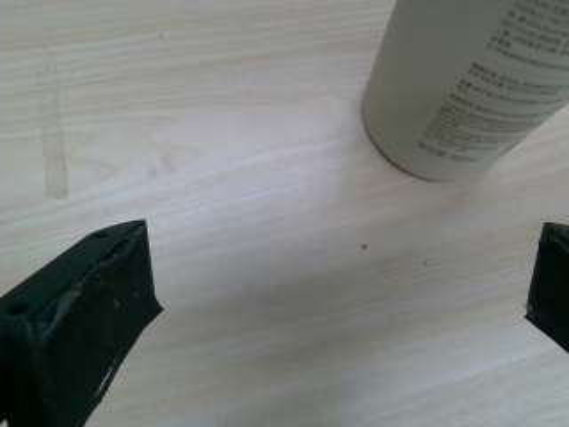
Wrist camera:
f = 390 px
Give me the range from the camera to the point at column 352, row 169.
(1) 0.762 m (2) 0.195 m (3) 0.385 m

(2) 0.195 m

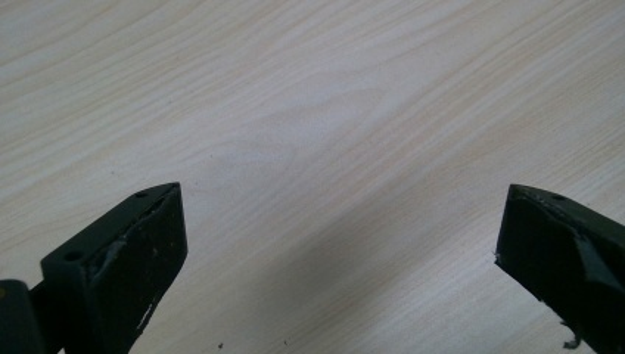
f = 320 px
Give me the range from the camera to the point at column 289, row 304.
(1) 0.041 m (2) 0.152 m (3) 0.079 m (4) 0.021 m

(2) 0.152 m

